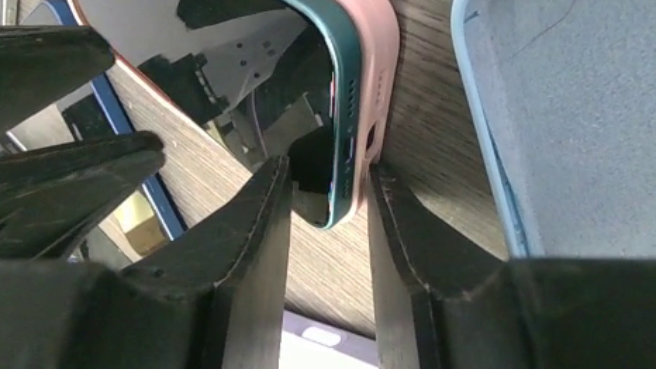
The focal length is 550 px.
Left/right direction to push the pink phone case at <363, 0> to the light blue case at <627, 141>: right.
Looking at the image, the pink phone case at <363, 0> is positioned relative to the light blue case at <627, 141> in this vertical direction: up.
